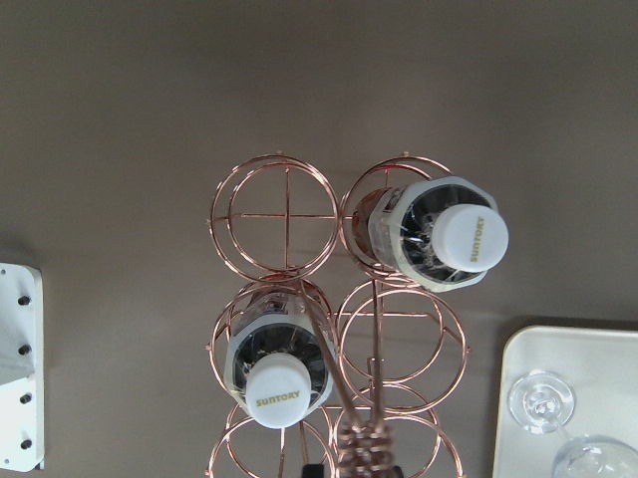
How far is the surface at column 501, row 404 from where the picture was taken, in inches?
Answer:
roughly 19.5 in
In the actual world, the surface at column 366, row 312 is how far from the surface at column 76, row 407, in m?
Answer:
roughly 0.371 m
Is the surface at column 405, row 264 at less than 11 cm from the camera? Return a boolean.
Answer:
false
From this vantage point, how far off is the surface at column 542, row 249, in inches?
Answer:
roughly 18.6 in
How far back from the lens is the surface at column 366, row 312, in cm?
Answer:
roughly 50.4 cm
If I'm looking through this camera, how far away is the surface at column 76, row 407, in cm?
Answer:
roughly 56.0 cm
